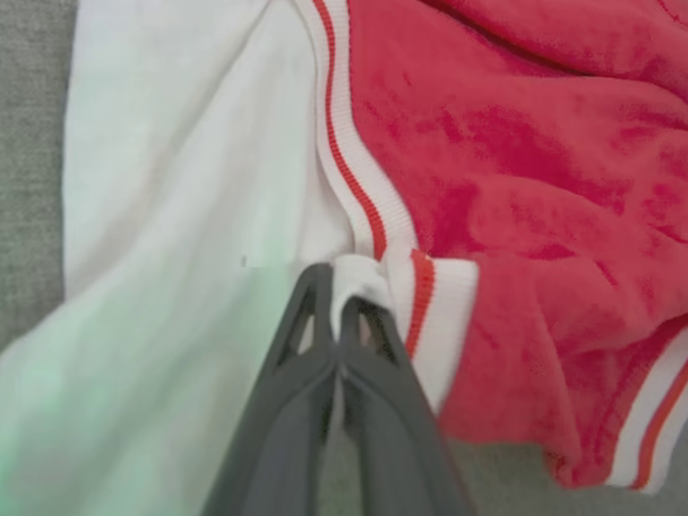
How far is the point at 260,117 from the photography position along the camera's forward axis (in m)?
0.118

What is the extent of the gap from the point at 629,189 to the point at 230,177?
13.4 cm

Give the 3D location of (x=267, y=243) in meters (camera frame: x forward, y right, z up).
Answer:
(0.111, -0.015, 0.003)

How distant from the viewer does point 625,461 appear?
0.457 feet

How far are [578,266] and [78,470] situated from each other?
0.343ft

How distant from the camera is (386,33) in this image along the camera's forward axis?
0.468 feet

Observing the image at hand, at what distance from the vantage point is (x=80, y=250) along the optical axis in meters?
0.102

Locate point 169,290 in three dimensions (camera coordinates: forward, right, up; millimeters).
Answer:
(99, -31, -6)

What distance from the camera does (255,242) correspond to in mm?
110

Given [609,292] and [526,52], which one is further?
[526,52]

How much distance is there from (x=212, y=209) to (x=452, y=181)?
0.064 meters

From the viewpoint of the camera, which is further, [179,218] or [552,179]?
[552,179]

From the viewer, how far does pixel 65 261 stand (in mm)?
101

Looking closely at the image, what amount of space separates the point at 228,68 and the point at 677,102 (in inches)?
7.36

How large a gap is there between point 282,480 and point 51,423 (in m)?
0.043

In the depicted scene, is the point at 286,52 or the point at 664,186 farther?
the point at 664,186

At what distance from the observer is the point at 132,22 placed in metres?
0.116

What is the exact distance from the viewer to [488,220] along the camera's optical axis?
0.133 metres

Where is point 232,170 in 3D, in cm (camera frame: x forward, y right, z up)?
(11.1, -2.3, 1.8)

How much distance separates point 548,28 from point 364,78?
0.293ft

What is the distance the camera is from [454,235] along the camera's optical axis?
0.132 meters
